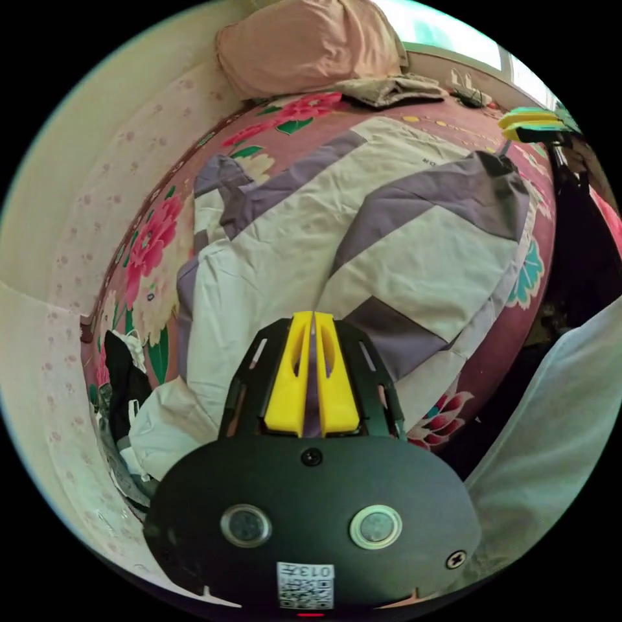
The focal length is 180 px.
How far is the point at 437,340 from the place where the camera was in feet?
0.556

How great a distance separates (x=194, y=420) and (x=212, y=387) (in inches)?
3.52

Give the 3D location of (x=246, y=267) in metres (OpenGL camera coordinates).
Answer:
(-0.124, 0.090, -0.319)

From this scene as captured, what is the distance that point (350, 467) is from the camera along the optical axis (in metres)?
0.042

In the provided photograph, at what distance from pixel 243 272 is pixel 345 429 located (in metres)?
0.319

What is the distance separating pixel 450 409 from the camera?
0.594ft

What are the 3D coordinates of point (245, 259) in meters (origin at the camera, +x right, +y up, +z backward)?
(-0.127, 0.106, -0.321)

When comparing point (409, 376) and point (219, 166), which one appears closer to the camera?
point (409, 376)

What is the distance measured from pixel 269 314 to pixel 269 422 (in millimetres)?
230

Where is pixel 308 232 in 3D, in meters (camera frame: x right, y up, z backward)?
(-0.009, 0.141, -0.291)

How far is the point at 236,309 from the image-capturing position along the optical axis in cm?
29.2

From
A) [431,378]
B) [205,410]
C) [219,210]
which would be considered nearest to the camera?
[431,378]

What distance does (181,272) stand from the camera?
30.4cm

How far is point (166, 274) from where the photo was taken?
447 millimetres

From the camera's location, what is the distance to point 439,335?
0.561 ft

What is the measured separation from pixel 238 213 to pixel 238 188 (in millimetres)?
64

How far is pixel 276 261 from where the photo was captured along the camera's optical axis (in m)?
0.300

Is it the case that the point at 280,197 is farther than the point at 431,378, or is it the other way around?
the point at 280,197

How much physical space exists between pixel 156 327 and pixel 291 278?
445 mm

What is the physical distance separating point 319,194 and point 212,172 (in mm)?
472

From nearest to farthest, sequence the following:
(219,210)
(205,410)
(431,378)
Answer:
(431,378)
(205,410)
(219,210)

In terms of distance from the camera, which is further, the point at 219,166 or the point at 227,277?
the point at 219,166

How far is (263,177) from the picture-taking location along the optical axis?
38.7 centimetres
